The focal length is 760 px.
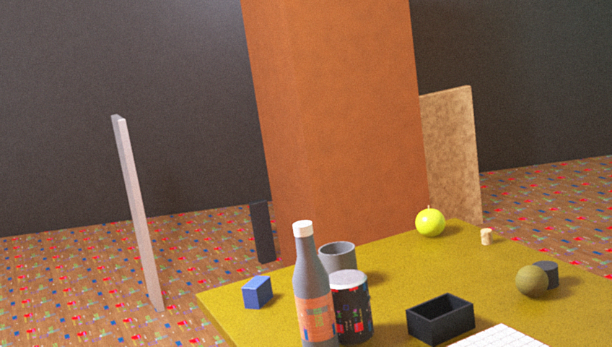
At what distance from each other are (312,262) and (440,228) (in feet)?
1.877

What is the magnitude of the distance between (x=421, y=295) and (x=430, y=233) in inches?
11.42

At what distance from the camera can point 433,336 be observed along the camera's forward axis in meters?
1.227

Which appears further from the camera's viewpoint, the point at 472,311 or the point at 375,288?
the point at 375,288

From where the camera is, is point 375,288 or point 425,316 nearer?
point 425,316

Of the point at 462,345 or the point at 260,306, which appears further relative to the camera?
the point at 260,306

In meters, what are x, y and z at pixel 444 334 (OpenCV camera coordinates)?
(0.226, 0.262, 1.238)

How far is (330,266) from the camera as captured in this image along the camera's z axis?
4.849 ft

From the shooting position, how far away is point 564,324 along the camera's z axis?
124.1 cm

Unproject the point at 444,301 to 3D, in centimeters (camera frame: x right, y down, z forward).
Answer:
(23.9, 22.0, 131.0)

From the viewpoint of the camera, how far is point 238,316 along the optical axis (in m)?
1.453

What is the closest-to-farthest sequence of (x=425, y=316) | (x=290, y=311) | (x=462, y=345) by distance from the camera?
(x=462, y=345) → (x=425, y=316) → (x=290, y=311)

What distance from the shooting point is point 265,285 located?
1.491 metres

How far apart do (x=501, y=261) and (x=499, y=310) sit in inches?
8.69

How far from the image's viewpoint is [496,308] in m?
1.331

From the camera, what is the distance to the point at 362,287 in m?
1.256

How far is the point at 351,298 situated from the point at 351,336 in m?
0.069

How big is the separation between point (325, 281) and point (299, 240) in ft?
0.260

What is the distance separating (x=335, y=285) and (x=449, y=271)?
1.162 feet

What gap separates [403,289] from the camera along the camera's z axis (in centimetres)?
146.2

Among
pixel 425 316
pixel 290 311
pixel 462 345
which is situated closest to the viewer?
pixel 462 345

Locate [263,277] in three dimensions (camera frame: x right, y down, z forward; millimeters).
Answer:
(-85, 207, 1504)

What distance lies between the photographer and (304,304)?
1208 millimetres
